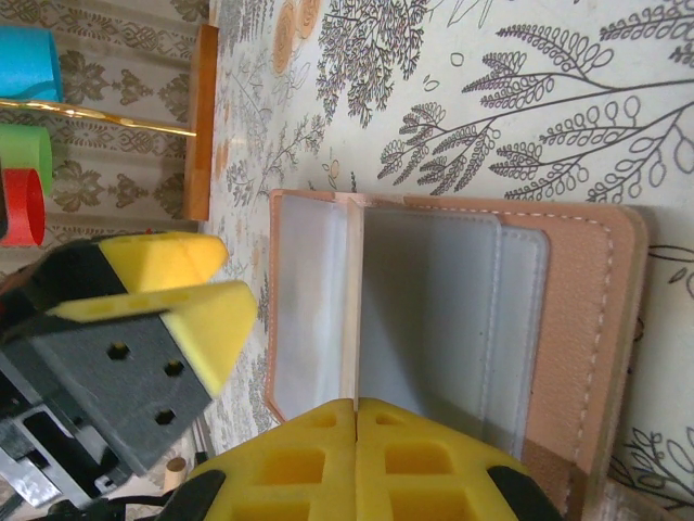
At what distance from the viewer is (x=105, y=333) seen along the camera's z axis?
4.98 inches

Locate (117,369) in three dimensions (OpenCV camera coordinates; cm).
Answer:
(-7.2, 3.4, 13.0)

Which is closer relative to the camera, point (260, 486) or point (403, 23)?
point (260, 486)

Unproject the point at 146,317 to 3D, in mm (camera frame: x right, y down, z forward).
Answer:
(-63, 18, 131)

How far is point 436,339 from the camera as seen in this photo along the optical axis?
0.314 ft

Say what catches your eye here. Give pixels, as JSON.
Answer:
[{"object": "credit card", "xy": [351, 304]}]

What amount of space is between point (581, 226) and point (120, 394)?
0.444ft

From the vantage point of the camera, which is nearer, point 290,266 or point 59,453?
point 59,453

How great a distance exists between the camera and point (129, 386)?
0.132 m

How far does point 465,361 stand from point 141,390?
0.104m

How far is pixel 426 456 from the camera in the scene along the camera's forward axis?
0.072m

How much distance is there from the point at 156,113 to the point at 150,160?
0.218 feet

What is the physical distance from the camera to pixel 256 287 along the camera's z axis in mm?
272

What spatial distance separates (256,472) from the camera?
0.215ft

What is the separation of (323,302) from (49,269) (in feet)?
0.465

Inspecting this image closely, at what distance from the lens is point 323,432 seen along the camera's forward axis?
7.5cm

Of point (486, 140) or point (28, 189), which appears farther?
point (28, 189)

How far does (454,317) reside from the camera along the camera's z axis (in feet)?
0.298
